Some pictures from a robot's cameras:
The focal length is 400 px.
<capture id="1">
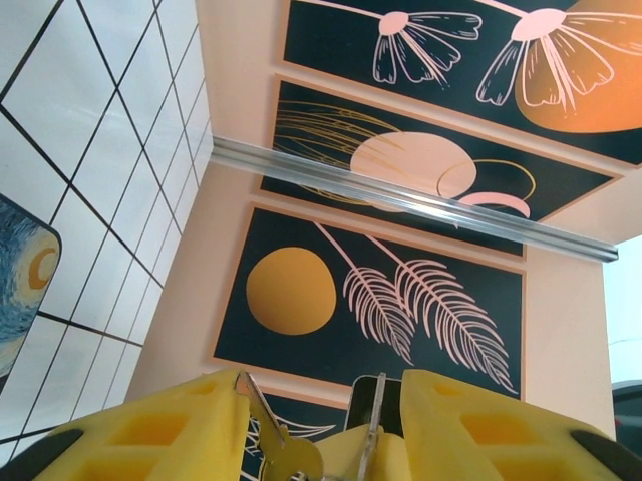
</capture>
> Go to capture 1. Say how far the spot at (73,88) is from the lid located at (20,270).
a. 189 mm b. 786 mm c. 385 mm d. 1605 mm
a.
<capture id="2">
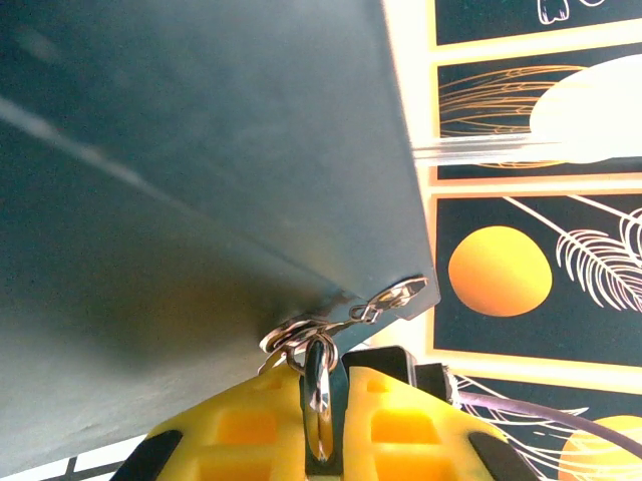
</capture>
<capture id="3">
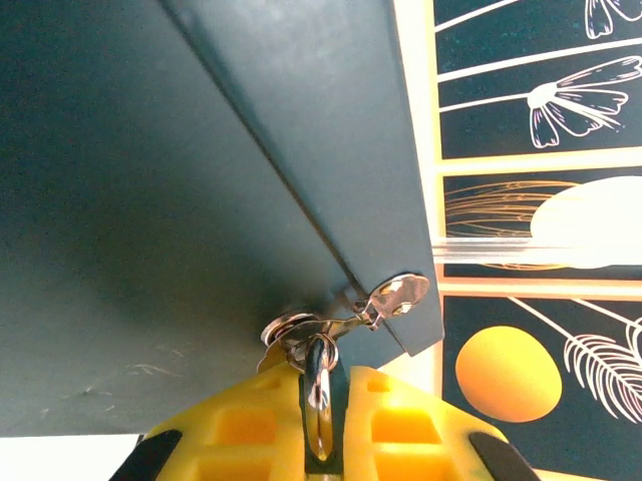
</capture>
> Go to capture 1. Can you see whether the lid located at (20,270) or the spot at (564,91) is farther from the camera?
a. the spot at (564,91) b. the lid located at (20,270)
a.
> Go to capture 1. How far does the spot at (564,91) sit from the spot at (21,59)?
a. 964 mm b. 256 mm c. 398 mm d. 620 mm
d.
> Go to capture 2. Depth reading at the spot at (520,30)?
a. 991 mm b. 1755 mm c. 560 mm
c.
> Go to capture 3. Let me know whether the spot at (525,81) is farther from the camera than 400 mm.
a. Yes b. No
a.
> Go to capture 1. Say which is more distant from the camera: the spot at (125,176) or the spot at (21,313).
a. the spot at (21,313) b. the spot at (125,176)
b.
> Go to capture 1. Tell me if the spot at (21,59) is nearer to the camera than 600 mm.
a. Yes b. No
a.
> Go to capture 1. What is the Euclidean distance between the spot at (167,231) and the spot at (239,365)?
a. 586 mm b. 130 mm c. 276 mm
c.
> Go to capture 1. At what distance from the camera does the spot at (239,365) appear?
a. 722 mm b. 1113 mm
a.
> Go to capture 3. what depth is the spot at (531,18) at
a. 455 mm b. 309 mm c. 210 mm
a.
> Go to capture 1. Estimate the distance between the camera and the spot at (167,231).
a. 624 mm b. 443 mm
a.
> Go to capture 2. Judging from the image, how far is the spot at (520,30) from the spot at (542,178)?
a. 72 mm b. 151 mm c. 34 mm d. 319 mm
d.
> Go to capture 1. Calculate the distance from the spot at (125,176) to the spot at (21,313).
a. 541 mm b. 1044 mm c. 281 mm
c.
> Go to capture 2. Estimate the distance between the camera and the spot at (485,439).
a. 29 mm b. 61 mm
b.
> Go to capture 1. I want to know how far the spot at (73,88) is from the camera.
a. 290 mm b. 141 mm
a.
